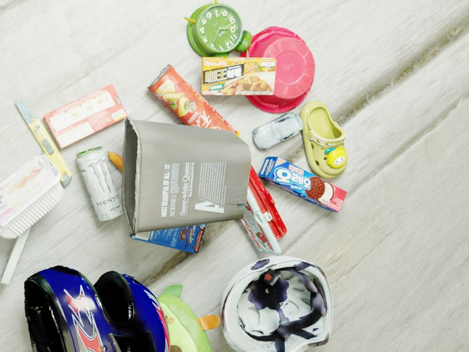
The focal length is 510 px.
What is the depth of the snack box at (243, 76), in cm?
106.0
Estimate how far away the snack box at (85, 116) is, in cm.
103.0
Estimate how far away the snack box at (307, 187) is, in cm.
117.5
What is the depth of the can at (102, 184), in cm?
103.6
